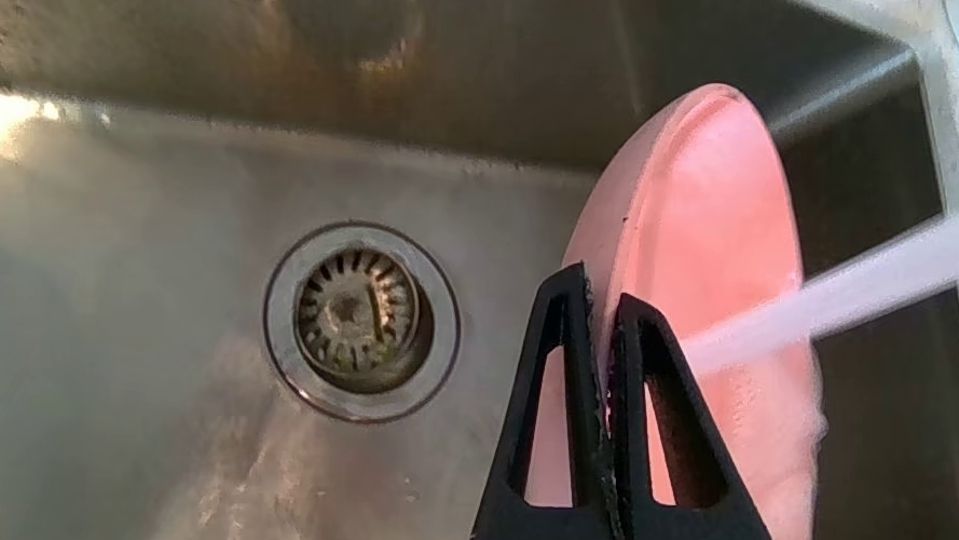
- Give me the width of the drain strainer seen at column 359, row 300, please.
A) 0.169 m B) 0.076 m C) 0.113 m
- C
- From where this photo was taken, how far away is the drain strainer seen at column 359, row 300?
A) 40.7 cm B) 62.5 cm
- A
